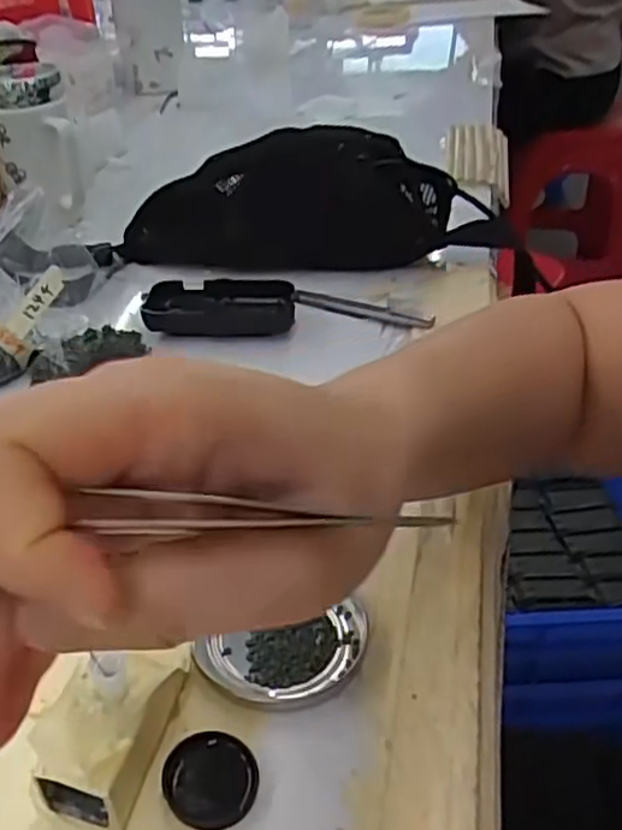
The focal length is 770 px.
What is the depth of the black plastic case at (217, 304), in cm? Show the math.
Edge pixels: (140, 308), (295, 307)
Physical span ~ 11.6 cm
Span in the image = sqrt((295 - 140)**2 + (308 - 307)**2) = 155 px
Depth = focal length * physical span / span in the image = 770 * 11.6 / 155 = 57.6 cm
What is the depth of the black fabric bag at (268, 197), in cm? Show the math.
Edge pixels: (138, 207), (452, 205)
Physical span ~ 26.4 cm
Span in the image = sqrt((452 - 138)**2 + (207 - 205)**2) = 314 px
Depth = focal length * physical span / span in the image = 770 * 26.4 / 314 = 64.7 cm
